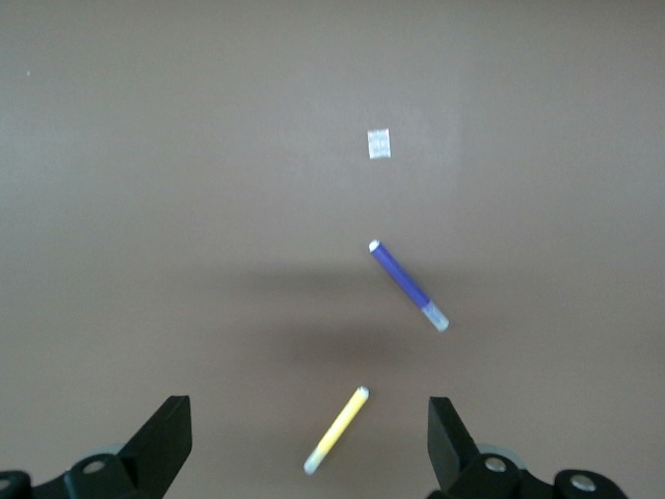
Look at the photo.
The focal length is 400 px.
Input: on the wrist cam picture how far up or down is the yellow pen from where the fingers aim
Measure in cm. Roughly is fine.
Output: down by 19 centimetres
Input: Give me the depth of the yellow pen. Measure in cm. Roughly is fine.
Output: around 50 centimetres
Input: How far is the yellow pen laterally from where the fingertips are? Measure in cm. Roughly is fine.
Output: right by 1 centimetre
